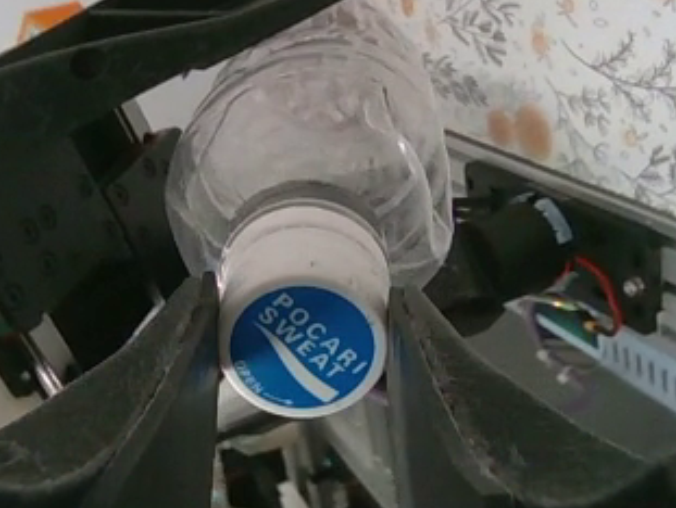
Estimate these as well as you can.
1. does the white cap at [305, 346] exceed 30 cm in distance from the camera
No
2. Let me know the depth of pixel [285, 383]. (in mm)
That's 138 mm.
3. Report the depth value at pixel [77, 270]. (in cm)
Depth: 22.4 cm.
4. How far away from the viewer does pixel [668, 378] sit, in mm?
547 mm.
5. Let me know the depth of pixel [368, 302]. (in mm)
I'd estimate 137 mm.
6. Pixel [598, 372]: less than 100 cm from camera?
Yes
